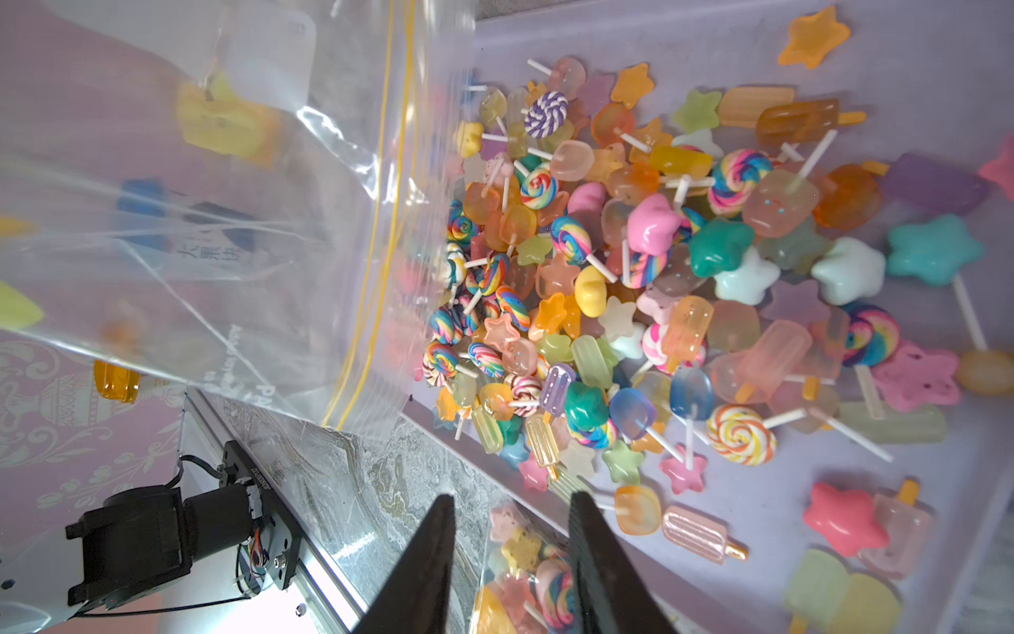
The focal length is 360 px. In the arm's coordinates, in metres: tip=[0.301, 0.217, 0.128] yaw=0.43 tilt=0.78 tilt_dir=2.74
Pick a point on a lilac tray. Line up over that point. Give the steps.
Lilac tray: at (920, 69)
Going straight down, the gripper lands at: (619, 435)
Offset right in the picture ≈ 0.113 m
Offset up in the picture ≈ 0.139 m
Picture right, in the arm's axes = (cos(yaw), sin(yaw)) = (cos(0.43), sin(0.43)) = (0.909, 0.417)
Picture up, in the arm's axes = (-sin(yaw), cos(yaw)) = (-0.417, 0.909)
Move = offset right * picture right + offset up * picture up = 0.113 * (0.909, 0.417) + 0.139 * (-0.417, 0.909) = (0.045, 0.173) m
Target = tip + move = (0.301, 0.217) + (0.045, 0.173) = (0.346, 0.390) m
Distance to move = sqrt(0.045^2 + 0.173^2) = 0.179 m
Lined up before moving (within 0.02 m)? 0.179 >= 0.02, so no
